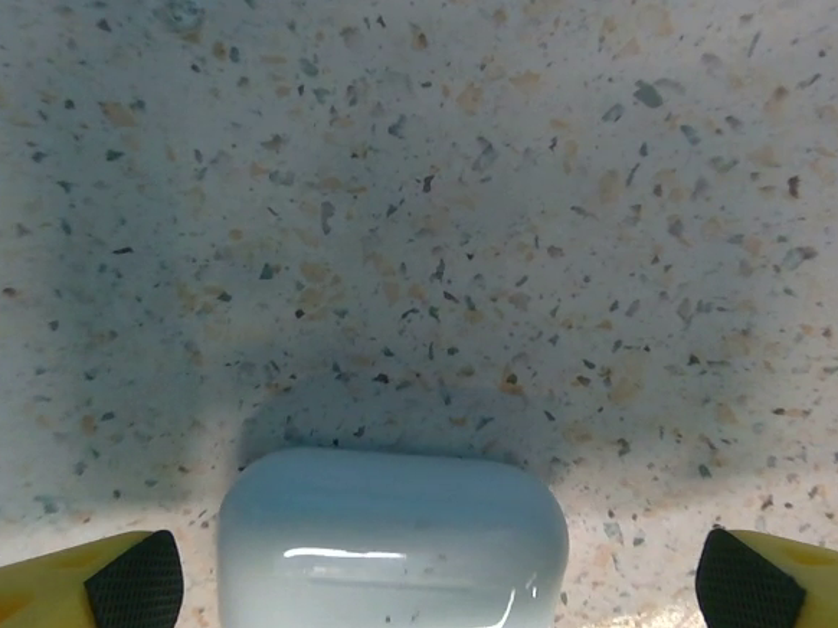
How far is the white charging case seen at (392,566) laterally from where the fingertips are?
Left by 7 mm.
